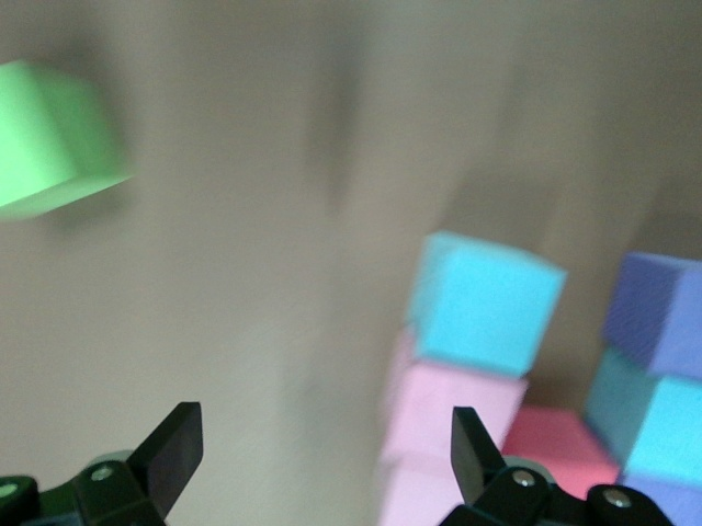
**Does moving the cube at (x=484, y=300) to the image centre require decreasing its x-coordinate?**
Yes

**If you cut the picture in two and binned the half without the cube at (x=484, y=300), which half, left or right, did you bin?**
Left

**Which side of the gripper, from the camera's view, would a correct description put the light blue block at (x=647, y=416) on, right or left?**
Right

